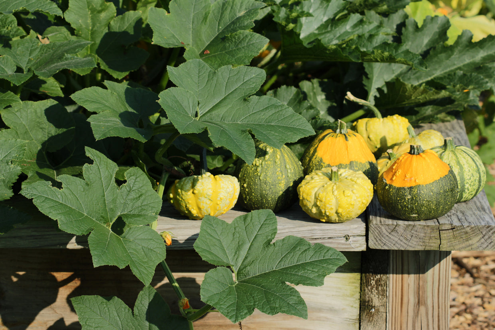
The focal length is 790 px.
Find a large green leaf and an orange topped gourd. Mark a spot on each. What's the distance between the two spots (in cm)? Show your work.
Large green leaf: pixel (229, 108), depth ~ 84.2 cm
Orange topped gourd: pixel (417, 186), depth ~ 85.2 cm
Gap in the image plane ~ 21.8 cm
Depth gap = 85.2 - 84.2 = 1.0 cm
Distance = sqrt(gap in the image plane**2 + depth gap**2) = sqrt(21.8**2 + 1.0**2) = 21.8 cm
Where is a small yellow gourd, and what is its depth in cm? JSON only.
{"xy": [335, 194], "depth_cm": 86.3}
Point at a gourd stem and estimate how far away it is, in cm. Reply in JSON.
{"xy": [178, 291], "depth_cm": 85.9}
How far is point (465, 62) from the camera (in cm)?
110.6
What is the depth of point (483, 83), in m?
1.05
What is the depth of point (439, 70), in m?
1.11
